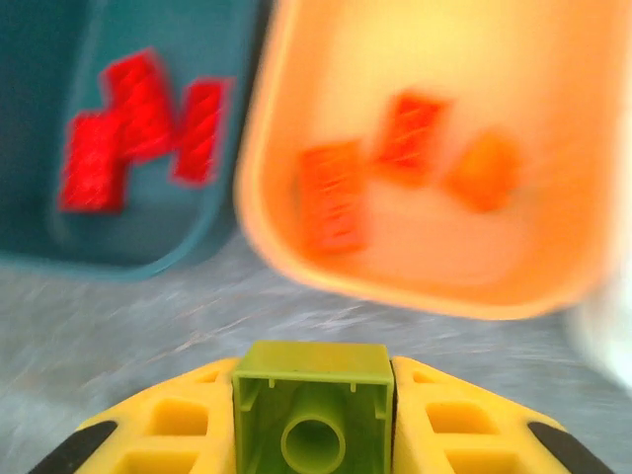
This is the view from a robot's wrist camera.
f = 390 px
Q1. How wide must the gripper open to fit around the red lego located at x=136, y=86?
[a] 34 millimetres
[b] 23 millimetres
A1. [a] 34 millimetres

Q2. real length of the red lego located at x=136, y=86?
[a] 101 millimetres
[b] 69 millimetres
A2. [b] 69 millimetres

